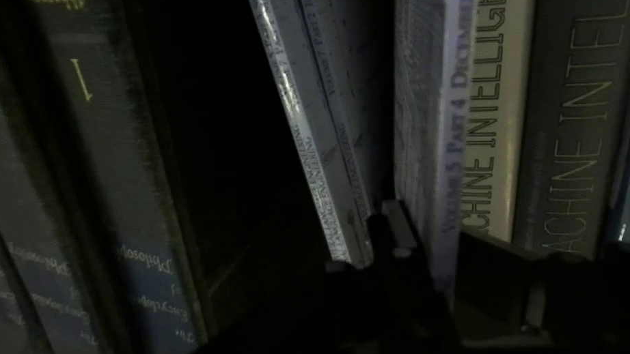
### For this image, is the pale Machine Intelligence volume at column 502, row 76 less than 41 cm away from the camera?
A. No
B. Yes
B

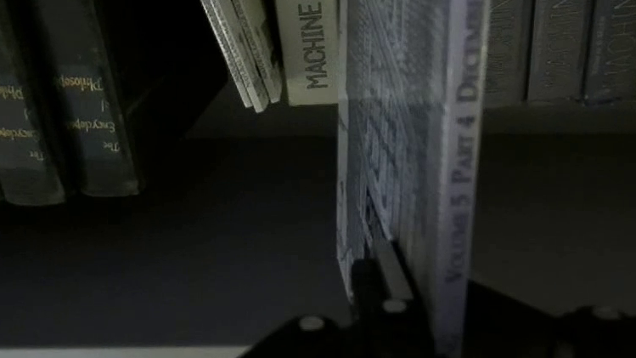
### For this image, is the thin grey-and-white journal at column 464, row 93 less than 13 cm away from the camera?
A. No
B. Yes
B

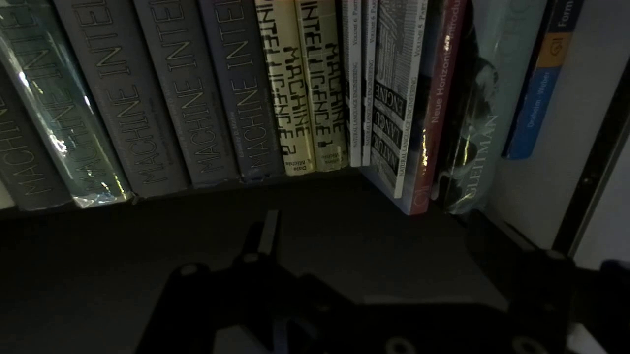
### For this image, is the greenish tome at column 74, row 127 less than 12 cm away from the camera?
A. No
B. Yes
A

